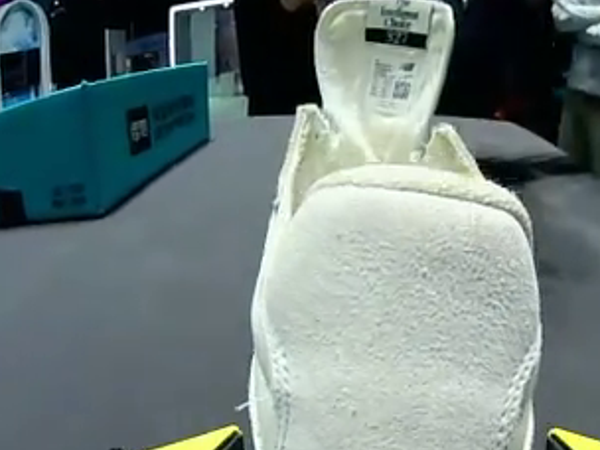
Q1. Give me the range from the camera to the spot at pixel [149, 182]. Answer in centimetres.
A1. Roughly 52.6 centimetres from the viewpoint.

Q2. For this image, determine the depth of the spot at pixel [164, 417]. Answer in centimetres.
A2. That's 17.3 centimetres.

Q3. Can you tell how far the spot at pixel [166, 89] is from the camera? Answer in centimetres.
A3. 55.4 centimetres or so.

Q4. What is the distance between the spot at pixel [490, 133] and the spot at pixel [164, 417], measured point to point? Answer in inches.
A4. Roughly 29.0 inches in a straight line.

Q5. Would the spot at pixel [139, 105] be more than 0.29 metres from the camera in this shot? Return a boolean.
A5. True

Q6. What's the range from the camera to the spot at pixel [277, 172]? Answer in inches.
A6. About 20.1 inches.

